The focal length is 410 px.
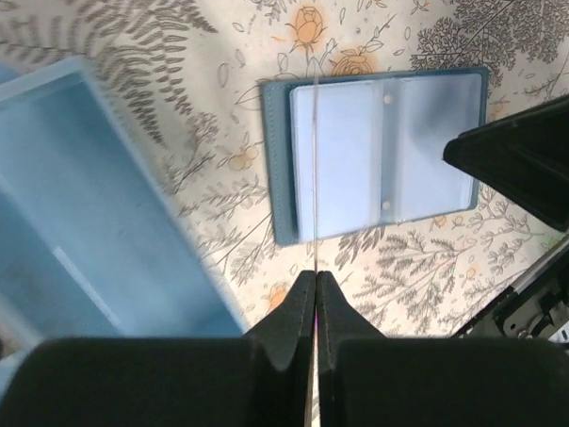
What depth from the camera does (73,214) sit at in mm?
230

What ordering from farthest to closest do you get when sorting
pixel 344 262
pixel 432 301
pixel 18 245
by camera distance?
pixel 432 301 > pixel 344 262 > pixel 18 245

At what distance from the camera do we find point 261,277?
0.277m

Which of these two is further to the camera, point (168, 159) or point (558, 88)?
point (558, 88)

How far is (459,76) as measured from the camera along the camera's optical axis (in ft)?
0.841

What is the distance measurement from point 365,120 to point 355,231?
0.260ft

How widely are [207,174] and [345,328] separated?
0.174m

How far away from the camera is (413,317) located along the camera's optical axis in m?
0.329

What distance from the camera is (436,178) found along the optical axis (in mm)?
280

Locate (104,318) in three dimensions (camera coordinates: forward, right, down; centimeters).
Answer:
(25.3, -10.8, 6.3)

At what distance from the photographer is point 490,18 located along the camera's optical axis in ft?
0.845

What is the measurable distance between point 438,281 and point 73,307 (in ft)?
0.856

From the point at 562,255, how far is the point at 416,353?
0.406 meters

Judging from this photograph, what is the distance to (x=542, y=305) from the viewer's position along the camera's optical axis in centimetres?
35.5

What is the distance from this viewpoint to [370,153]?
0.258 m

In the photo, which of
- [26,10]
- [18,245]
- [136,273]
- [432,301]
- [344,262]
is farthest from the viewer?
[432,301]

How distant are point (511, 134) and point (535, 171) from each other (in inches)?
0.91

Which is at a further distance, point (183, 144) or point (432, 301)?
point (432, 301)

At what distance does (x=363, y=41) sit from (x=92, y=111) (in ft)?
0.510

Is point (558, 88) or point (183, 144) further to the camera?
point (558, 88)

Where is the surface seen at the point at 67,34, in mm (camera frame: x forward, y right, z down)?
(204, -103, -85)

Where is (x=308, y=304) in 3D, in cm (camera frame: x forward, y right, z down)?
(10.4, 0.6, 2.4)

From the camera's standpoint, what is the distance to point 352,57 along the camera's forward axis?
24.3cm
